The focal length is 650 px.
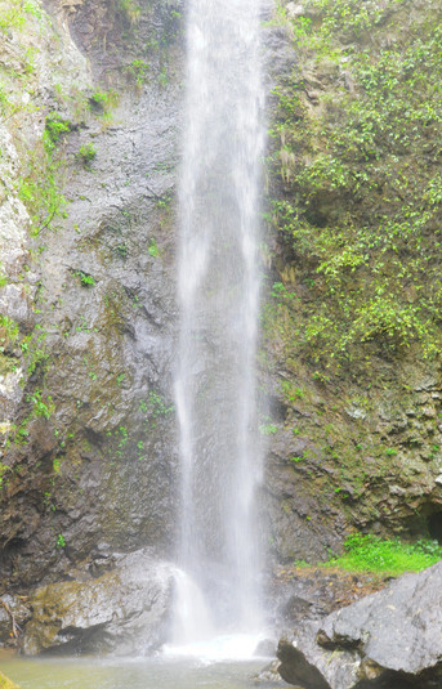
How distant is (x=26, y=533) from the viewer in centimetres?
986

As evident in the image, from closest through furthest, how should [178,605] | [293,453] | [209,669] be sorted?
[209,669] < [178,605] < [293,453]

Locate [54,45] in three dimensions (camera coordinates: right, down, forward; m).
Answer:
(-3.50, -6.29, 13.41)

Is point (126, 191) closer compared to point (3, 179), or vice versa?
point (3, 179)

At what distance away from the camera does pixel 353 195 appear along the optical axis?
12615 millimetres

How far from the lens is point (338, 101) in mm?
13140

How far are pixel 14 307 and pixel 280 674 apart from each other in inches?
250

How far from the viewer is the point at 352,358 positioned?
12025 mm

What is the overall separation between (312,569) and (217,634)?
6.26 ft

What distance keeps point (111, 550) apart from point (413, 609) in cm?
539

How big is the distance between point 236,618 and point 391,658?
436cm

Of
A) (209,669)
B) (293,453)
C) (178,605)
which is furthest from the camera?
(293,453)

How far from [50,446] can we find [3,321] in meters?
2.15

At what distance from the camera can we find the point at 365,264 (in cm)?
1228

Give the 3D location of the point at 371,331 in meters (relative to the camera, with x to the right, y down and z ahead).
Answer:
(2.71, -0.24, 11.76)

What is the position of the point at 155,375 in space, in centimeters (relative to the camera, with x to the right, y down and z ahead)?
(-121, 56, 1185)

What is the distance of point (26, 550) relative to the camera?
32.4 feet

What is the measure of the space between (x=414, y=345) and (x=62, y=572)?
7.06 m

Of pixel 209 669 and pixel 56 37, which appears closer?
pixel 209 669

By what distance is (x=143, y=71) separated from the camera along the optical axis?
14655 millimetres

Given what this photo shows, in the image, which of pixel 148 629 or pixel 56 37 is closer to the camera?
pixel 148 629

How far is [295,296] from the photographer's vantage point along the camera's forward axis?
41.9ft

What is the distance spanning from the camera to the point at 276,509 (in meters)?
11.4
